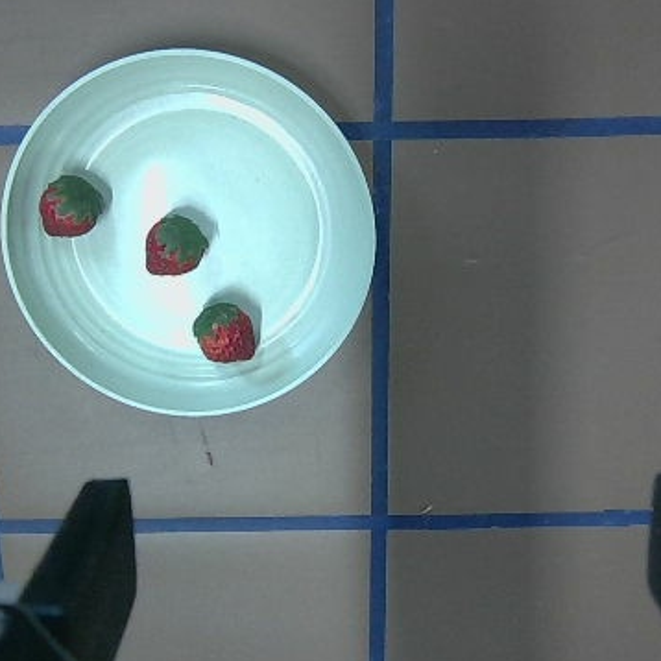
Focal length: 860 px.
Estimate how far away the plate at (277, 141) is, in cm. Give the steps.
True size ≈ 19.4 cm
Edges: (0, 232), (375, 232)
Size in pixels = 375 - 0 = 375 px
Depth = focal length · true size / size in pixels = 860 · 19.4 / 375 = 44.5 cm
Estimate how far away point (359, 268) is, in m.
0.459
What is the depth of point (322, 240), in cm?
46.7
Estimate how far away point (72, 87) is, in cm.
42.9
